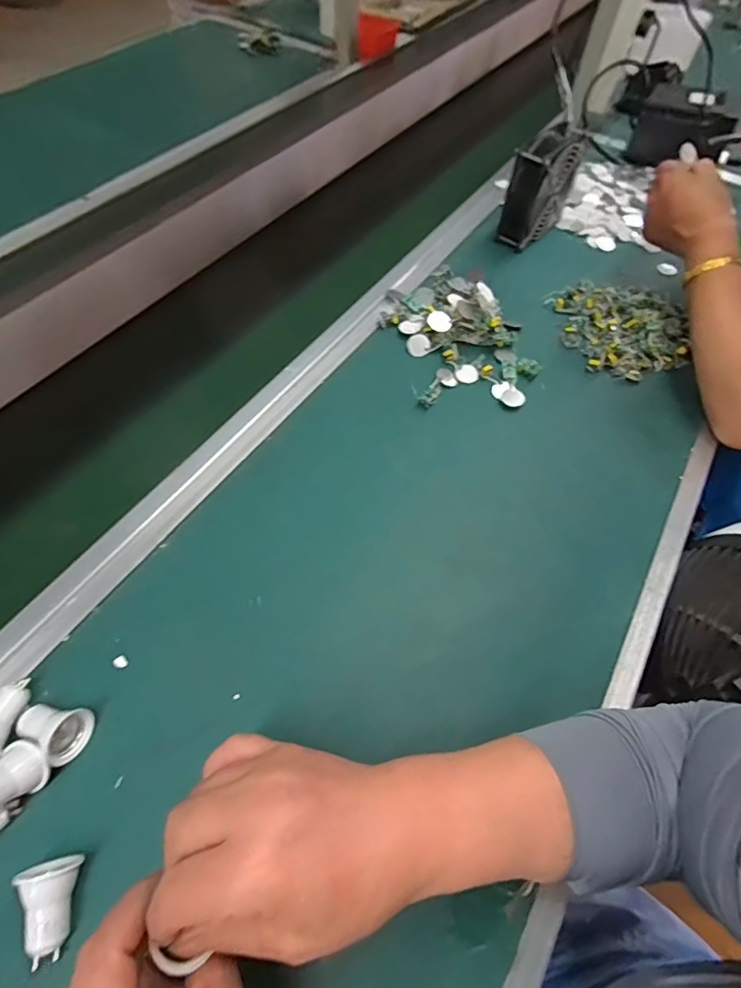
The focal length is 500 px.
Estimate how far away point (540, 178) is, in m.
0.65
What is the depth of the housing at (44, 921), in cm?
28.9
